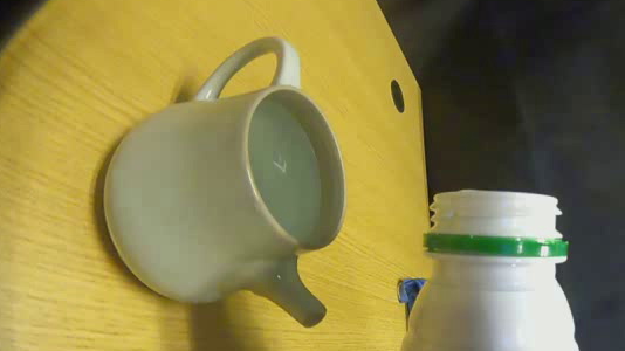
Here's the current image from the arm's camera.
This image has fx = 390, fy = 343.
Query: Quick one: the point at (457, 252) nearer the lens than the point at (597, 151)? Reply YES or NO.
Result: YES.
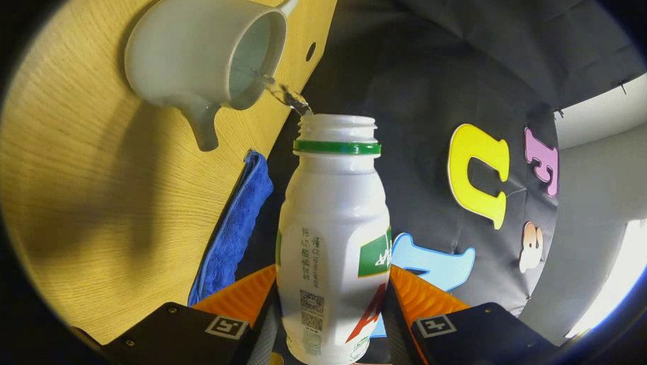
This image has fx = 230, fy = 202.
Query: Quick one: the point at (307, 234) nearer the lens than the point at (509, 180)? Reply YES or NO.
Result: YES.
